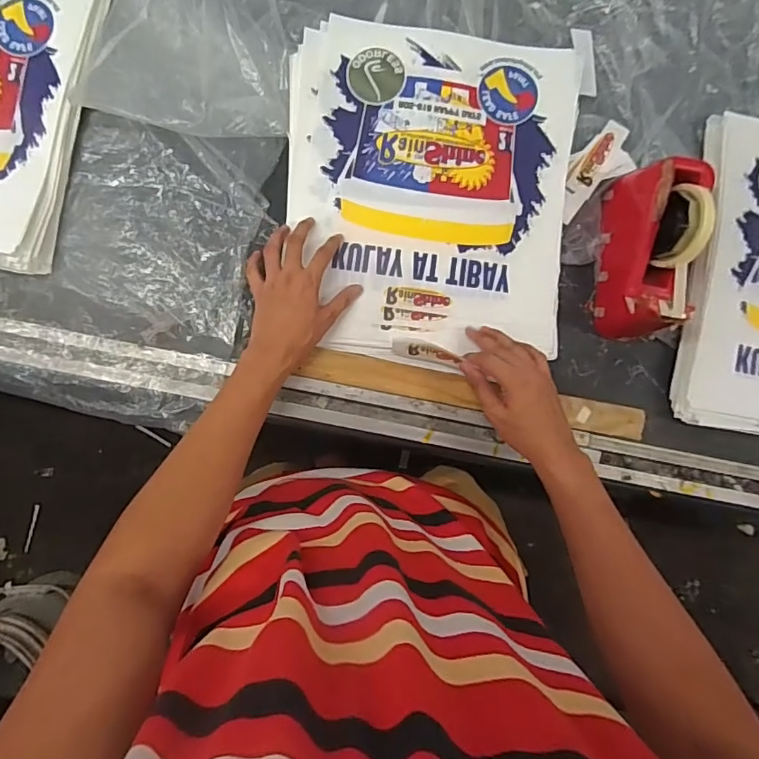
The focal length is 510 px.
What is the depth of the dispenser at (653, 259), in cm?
61.1
